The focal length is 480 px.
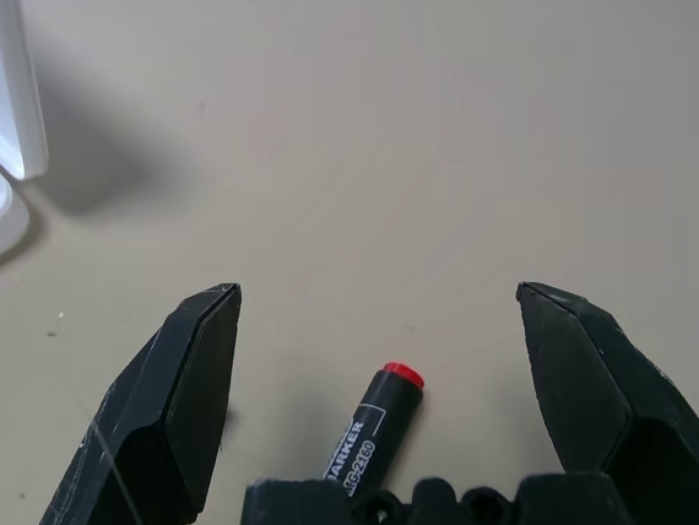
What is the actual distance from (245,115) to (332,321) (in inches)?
4.85

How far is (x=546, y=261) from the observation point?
22.1cm

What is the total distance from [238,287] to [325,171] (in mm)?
126

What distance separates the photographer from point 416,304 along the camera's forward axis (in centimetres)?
20.0

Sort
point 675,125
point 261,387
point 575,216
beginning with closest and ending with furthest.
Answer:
point 261,387 → point 575,216 → point 675,125

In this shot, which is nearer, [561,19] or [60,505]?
[60,505]

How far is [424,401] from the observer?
177 mm

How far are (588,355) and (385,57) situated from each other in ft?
0.804

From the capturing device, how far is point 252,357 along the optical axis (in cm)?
17.9

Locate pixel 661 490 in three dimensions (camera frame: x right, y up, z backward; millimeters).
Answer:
(49, -36, -75)

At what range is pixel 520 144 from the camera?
0.263 metres

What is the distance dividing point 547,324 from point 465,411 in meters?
0.081

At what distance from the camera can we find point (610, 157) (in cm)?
26.7

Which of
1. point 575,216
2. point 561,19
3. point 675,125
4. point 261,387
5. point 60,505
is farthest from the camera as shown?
point 561,19

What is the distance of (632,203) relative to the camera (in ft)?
0.819

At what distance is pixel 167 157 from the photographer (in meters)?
0.226

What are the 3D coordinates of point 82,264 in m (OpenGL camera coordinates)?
(-0.107, -0.001, -0.191)

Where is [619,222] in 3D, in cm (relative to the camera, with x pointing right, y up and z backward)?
(13.4, 2.0, -24.1)

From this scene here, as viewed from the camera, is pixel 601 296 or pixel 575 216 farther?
pixel 575 216

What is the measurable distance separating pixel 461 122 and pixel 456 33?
3.37 inches

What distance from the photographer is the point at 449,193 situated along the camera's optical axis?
0.236 metres

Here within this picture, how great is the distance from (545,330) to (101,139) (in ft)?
0.703

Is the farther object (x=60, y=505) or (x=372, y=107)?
(x=372, y=107)
